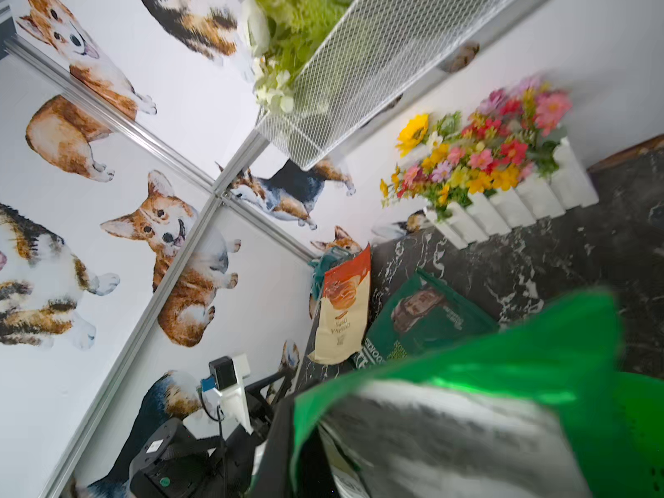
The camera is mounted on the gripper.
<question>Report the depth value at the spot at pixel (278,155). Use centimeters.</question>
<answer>About 66.6 cm.</answer>
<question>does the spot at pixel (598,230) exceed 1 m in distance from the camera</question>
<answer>No.</answer>
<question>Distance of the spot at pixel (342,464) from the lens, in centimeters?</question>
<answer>About 6.7 cm.</answer>
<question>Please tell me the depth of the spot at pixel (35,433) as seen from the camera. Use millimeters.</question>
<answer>About 440 mm.</answer>
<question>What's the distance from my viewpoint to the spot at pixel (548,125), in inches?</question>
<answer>About 15.7 in.</answer>
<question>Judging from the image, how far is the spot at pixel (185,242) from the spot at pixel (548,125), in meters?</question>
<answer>About 0.739 m.</answer>
